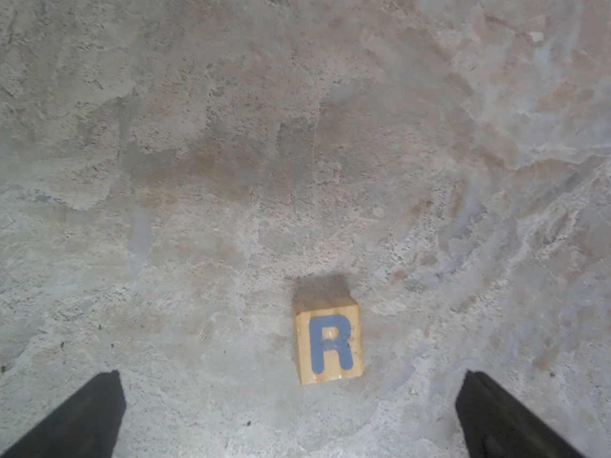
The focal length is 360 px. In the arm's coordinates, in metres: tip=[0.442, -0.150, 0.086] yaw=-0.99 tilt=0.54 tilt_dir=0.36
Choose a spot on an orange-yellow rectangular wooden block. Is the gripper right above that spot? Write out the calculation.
Orange-yellow rectangular wooden block: at (328, 325)
Where the gripper would land: (266, 308)
Offset right in the picture: about 0.027 m
Offset up in the picture: about -0.005 m
Picture right, in the arm's axes = (cos(yaw), sin(yaw)) = (cos(-0.99), sin(-0.99)) = (0.549, -0.836)
Picture up, in the arm's axes = (-sin(yaw), cos(yaw)) = (0.836, 0.549)
Move = offset right * picture right + offset up * picture up = 0.027 * (0.549, -0.836) + (-0.005) * (0.836, 0.549) = (0.011, -0.025) m
Target = tip + move = (0.442, -0.150) + (0.011, -0.025) = (0.453, -0.175) m
Length of the move = sqrt(0.011^2 + (-0.025)^2) = 0.027 m
Lined up (within 0.02 m)? 0.027 >= 0.02, so no
